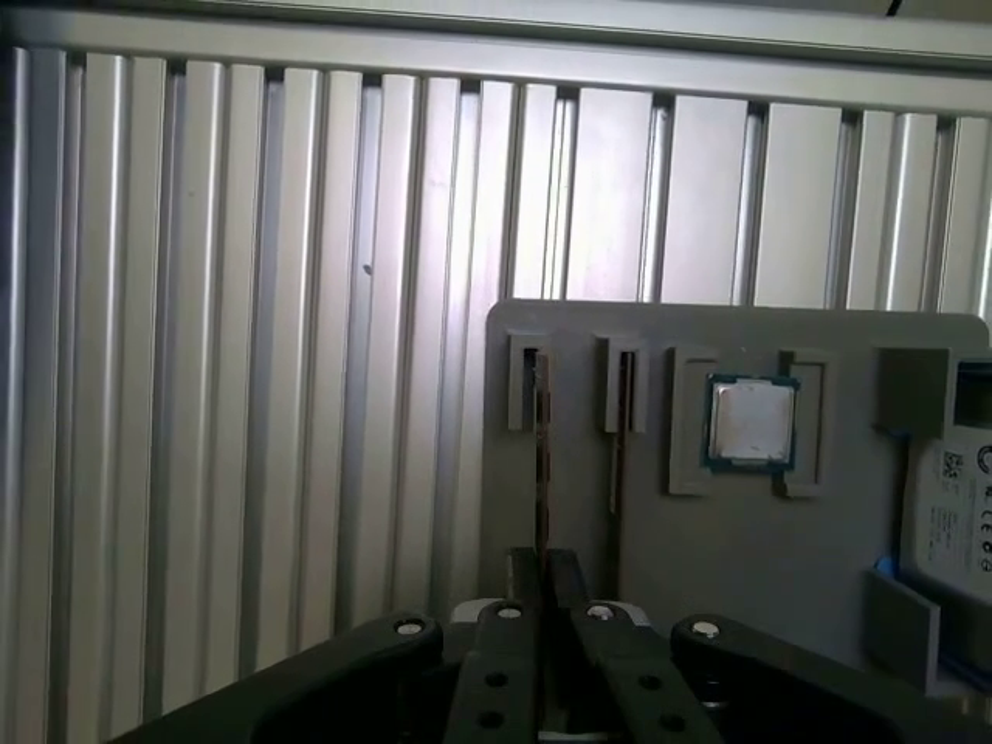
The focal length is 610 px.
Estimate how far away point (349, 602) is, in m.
0.255
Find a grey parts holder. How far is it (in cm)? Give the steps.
Position in the image: (766, 549)
Edge pixels: (484, 475), (897, 489)
Apparent size = sqrt((897 - 484)^2 + (489 - 475)^2) = 413 px
Actual size ≈ 16.9 cm
Depth = focal length * actual size / apparent size = 610 * 16.9 / 413 = 25.0 cm
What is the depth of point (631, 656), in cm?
9.7
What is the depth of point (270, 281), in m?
0.248
